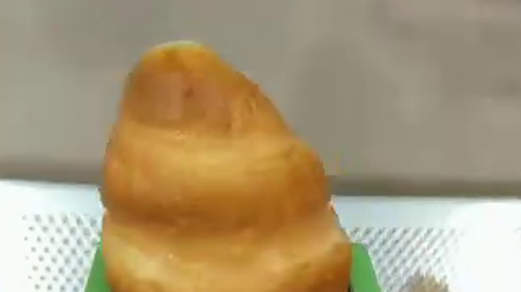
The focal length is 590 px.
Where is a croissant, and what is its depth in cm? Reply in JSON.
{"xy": [226, 252], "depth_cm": 10.5}
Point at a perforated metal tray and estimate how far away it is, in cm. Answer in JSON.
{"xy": [508, 258], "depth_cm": 35.9}
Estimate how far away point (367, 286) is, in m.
0.12
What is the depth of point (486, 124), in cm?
32.5
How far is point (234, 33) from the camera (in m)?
0.30
